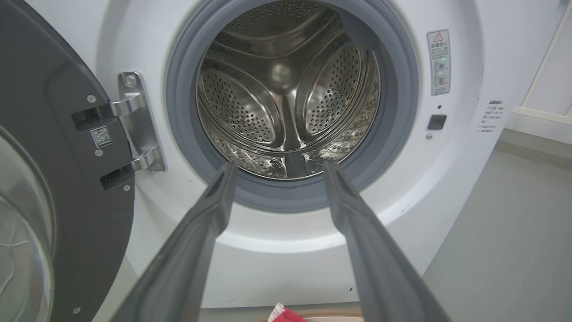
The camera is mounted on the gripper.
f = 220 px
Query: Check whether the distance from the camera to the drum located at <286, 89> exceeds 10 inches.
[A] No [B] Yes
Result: B
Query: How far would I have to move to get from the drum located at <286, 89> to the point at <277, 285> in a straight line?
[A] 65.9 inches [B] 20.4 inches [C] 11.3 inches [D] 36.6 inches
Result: B
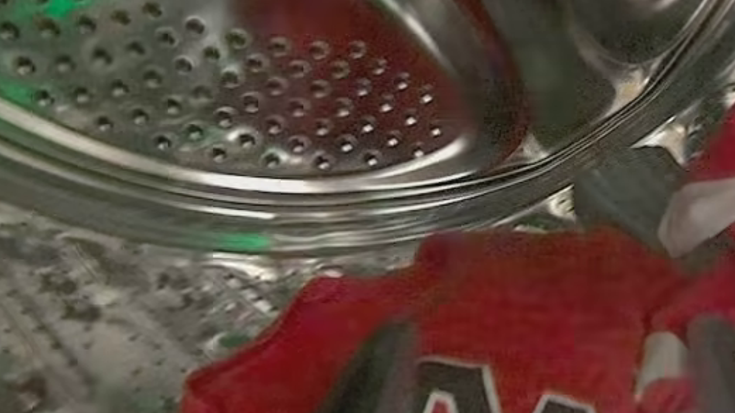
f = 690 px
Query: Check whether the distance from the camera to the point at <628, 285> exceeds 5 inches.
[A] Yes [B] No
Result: A
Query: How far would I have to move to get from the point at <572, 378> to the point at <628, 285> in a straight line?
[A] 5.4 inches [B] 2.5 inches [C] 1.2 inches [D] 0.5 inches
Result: B
